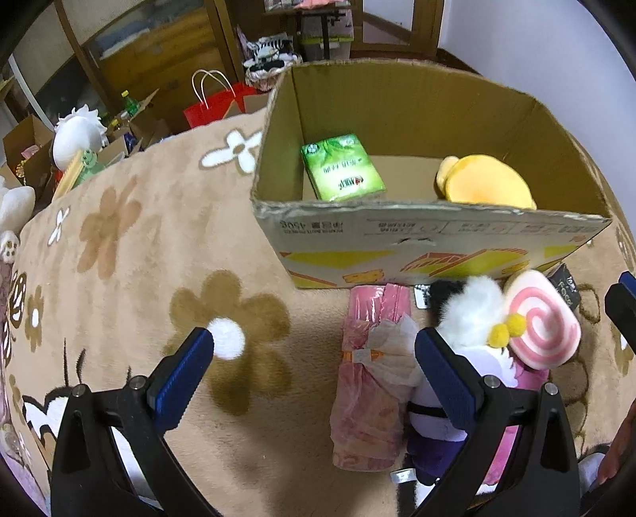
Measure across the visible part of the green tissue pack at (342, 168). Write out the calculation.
True size ≈ 5.3 cm
Endpoints: (308, 178), (371, 161)
Size in pixels = √((371 − 308)² + (178 − 161)²) = 65 px
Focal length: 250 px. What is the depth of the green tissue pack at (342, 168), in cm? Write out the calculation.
Depth = focal length × true size ÷ size in pixels = 250 × 5.3 ÷ 65 = 20.4 cm
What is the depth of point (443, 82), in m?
0.14
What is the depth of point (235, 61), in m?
0.81
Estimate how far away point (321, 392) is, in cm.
15.7
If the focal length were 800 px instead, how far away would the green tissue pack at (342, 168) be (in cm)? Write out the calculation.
Depth = focal length × true size ÷ size in pixels = 800 × 5.3 ÷ 65 = 65.2 cm
